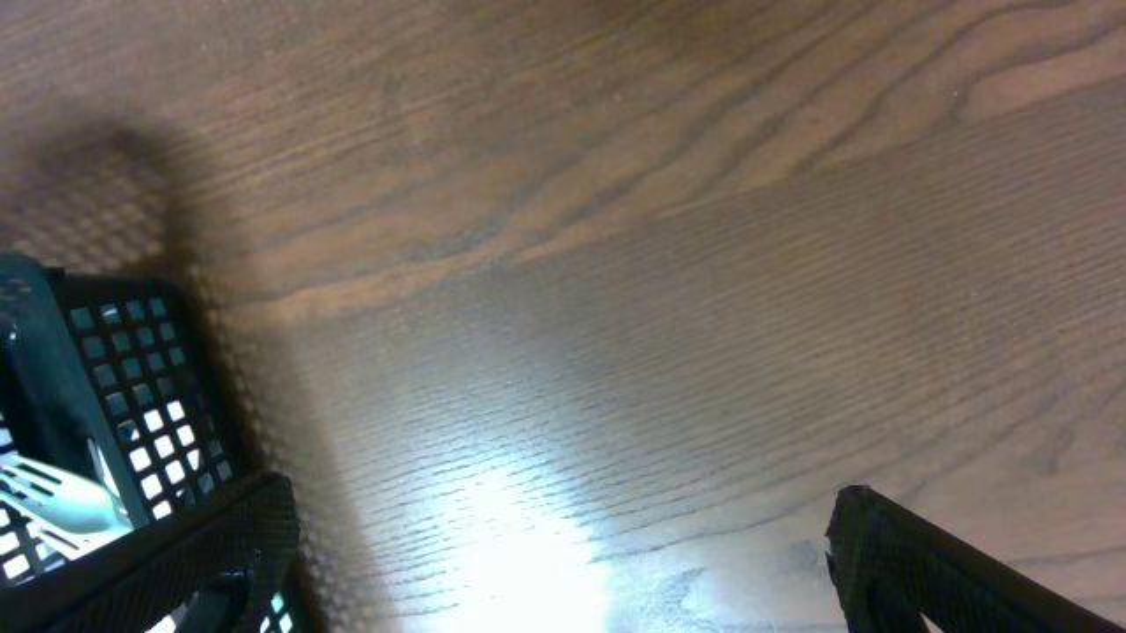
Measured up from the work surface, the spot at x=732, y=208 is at zero centimetres.
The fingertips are nineteen centimetres off the work surface.
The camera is twenty-eight centimetres above the work surface.
